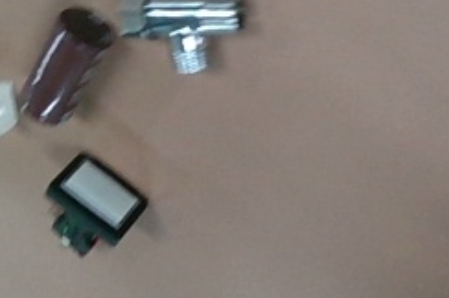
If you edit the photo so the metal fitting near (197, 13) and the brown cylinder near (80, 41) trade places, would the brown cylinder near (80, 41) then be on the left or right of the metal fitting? right
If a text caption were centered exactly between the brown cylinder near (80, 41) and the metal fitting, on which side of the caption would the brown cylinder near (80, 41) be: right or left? left
